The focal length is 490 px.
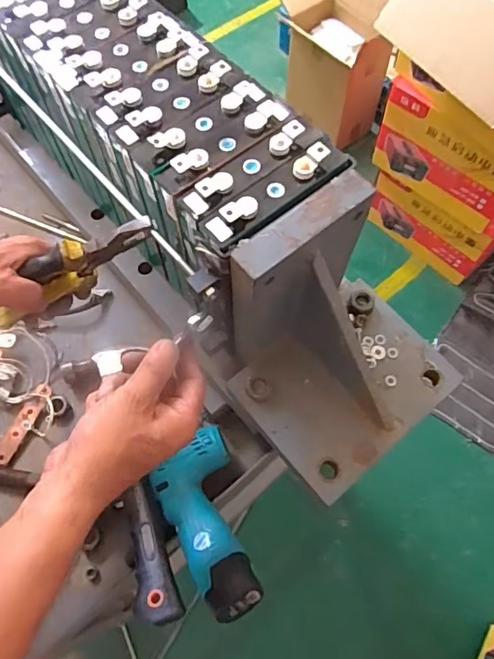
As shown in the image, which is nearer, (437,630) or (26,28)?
(26,28)

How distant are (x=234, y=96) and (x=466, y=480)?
3.722ft

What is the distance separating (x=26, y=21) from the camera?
46.5 cm

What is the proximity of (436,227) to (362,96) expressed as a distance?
511mm

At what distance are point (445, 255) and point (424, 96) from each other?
1.555 feet

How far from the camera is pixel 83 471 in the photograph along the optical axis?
12.43 inches

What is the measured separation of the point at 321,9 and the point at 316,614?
1.702m

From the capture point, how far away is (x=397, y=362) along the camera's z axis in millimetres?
522

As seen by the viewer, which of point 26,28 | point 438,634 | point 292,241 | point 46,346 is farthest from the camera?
point 438,634

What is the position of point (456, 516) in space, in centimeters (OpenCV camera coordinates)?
(50.9, 45.4, 118.5)

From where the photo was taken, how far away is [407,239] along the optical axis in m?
1.505

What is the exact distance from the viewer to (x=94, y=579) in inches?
21.47

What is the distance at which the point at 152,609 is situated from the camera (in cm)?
44.1

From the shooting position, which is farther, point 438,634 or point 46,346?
point 438,634

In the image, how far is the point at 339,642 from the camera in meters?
1.106

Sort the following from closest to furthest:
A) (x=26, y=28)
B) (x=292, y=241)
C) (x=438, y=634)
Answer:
(x=292, y=241)
(x=26, y=28)
(x=438, y=634)

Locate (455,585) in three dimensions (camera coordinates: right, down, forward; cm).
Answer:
(48.0, 59.0, 112.5)

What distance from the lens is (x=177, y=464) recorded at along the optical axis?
543 millimetres

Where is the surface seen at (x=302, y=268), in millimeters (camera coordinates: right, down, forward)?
(45, -50, 400)

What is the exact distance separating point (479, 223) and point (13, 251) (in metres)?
1.131

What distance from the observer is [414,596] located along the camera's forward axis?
1115 mm

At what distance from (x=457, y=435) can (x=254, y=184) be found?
1.095 m

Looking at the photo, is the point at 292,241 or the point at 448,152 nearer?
the point at 292,241
